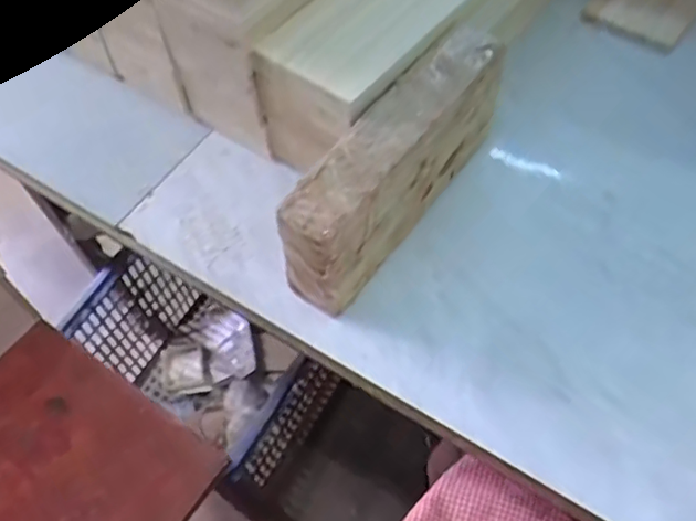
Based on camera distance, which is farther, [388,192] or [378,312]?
[378,312]

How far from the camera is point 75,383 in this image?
718mm

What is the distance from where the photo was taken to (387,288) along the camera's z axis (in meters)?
0.473

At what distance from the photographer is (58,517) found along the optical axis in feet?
2.089

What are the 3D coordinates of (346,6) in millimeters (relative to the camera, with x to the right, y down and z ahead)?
(-1, -188, 486)

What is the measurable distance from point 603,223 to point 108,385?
0.525 meters

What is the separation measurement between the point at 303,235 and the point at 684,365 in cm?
26.4

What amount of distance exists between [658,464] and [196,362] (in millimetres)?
909

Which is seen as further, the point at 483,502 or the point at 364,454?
the point at 364,454

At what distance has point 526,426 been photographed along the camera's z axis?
41.0 cm

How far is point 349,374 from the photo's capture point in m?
0.450

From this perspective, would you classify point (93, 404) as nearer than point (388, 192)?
No

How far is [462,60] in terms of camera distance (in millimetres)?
454

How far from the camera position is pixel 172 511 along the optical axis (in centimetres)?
62.8

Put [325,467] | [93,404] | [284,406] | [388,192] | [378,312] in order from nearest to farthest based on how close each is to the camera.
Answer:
[388,192]
[378,312]
[93,404]
[284,406]
[325,467]

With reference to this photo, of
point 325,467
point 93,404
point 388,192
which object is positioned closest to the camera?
point 388,192

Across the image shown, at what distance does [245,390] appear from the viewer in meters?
1.109

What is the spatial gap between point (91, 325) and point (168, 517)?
1.527ft

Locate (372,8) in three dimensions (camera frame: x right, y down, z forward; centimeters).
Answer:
(1.8, -18.5, 48.5)

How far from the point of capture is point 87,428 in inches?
26.78

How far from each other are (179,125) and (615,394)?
0.416 m

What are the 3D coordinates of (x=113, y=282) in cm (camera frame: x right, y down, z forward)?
(-36.1, 3.3, 101.5)

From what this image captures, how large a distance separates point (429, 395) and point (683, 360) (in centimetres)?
16.9
